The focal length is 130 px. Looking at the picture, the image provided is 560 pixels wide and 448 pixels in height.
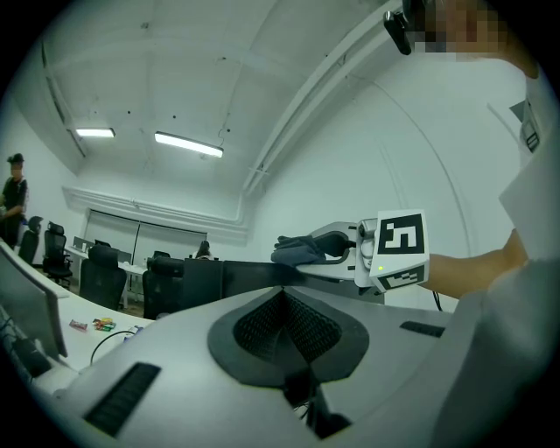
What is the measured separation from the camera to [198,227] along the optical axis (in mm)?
2943

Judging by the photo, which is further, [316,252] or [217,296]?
[217,296]

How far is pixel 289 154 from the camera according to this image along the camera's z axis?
2.257 m

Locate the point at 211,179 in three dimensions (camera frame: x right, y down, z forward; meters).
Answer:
(-1.759, -1.099, 3.019)

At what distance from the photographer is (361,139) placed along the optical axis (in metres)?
0.941

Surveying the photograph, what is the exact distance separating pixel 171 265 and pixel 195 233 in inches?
89.77

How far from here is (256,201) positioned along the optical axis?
135.62 inches

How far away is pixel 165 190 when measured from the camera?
248.0 centimetres

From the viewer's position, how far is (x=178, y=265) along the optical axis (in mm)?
1117

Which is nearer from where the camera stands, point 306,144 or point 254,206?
point 306,144

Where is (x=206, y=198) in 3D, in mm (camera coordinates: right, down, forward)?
(-1806, -606, 2905)

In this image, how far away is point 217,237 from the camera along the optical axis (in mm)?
3092

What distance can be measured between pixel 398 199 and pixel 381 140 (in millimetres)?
510

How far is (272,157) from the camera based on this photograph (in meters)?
2.070

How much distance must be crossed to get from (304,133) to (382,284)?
2.338 metres

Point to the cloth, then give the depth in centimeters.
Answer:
(297, 253), 19.5 centimeters

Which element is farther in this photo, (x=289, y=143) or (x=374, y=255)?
(x=289, y=143)

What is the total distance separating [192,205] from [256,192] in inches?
63.71
